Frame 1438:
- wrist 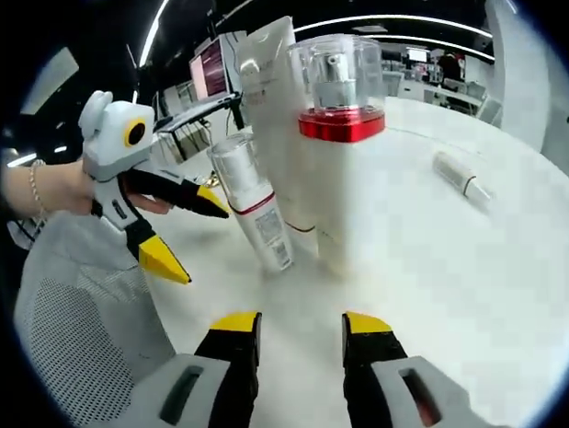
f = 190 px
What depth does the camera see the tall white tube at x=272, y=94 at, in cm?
9.9 cm

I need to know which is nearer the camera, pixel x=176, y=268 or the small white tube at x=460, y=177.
Pixel x=176, y=268

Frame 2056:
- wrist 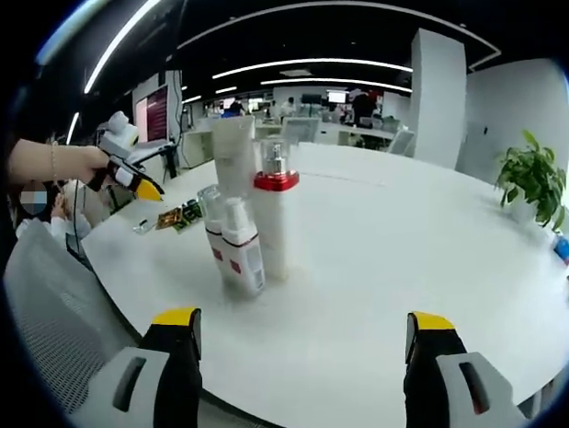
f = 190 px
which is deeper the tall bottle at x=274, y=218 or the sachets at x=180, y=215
The sachets

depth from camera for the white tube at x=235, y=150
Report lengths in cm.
18.3 cm

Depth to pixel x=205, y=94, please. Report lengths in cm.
441.7 cm

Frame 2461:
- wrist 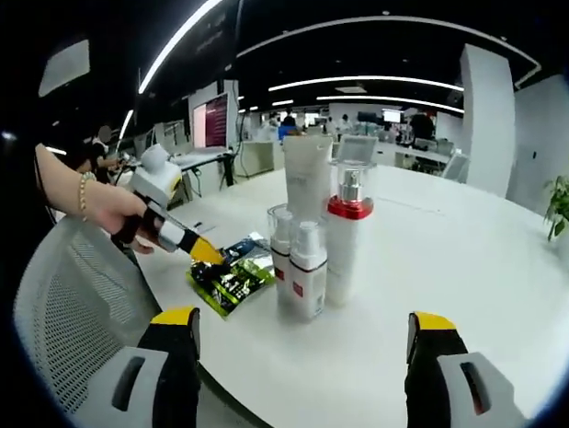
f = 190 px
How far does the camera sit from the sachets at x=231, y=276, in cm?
27.2 cm

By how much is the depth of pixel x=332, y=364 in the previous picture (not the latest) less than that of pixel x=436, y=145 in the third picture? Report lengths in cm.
249.6 cm

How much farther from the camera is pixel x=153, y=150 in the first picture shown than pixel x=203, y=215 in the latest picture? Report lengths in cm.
91.9 cm

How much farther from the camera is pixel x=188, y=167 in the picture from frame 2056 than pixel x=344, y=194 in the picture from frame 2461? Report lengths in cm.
322.4 cm

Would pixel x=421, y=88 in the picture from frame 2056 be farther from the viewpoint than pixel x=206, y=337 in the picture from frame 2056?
Yes

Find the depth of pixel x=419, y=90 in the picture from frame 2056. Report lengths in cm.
183.2 cm

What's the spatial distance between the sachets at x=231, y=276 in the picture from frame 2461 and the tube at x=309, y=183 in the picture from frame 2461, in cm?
18.2 cm

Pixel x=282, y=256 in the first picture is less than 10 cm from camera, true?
No

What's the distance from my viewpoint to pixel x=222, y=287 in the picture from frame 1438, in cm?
17.9 cm

